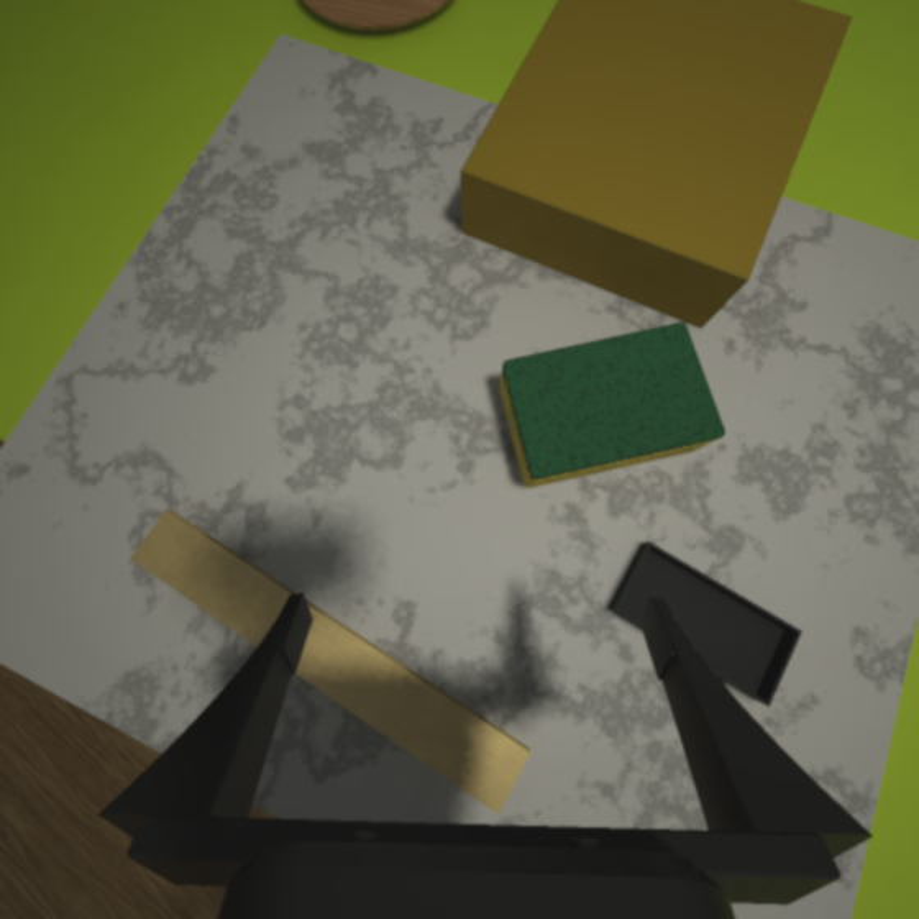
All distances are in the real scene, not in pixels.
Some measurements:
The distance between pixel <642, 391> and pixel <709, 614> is 0.119 meters.
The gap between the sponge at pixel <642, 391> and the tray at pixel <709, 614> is 0.041 meters.
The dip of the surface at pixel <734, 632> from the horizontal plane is 0°.
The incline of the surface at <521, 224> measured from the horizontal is 90°.
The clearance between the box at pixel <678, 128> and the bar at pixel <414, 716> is 0.233 meters.
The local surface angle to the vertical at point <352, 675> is 90°.
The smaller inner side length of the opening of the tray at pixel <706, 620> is 0.036 meters.
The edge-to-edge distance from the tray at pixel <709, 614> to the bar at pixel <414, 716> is 0.077 meters.
